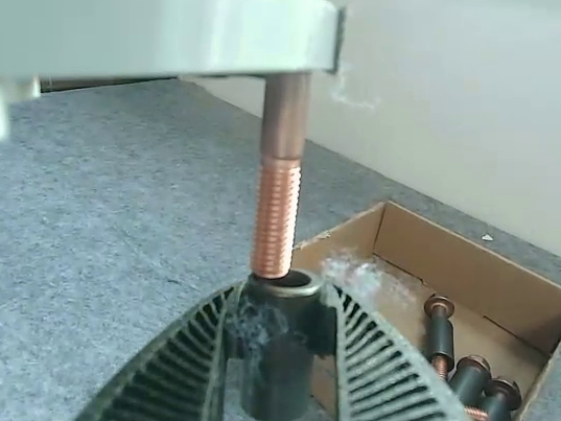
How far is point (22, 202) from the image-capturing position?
0.406m

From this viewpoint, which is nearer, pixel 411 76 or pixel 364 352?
pixel 364 352

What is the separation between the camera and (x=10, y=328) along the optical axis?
28.7 cm

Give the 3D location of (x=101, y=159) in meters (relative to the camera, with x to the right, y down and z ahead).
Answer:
(-0.182, -0.053, 0.494)

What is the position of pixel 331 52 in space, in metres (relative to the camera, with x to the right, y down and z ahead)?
(0.011, -0.035, 0.104)

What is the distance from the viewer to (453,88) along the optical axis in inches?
18.04

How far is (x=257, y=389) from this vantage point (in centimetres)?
11.4

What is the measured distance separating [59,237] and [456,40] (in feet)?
1.281

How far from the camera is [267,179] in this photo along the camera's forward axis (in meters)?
0.109

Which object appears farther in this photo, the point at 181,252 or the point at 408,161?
the point at 408,161

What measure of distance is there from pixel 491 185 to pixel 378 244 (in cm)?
15.7

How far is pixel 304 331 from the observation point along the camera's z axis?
10.9cm

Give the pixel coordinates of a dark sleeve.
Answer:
(277, 352)

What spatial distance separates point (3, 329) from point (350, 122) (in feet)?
1.329

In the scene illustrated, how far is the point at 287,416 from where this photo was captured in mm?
117

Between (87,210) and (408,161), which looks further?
(408,161)

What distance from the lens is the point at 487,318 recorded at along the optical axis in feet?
1.106

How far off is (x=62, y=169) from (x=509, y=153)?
16.84 inches
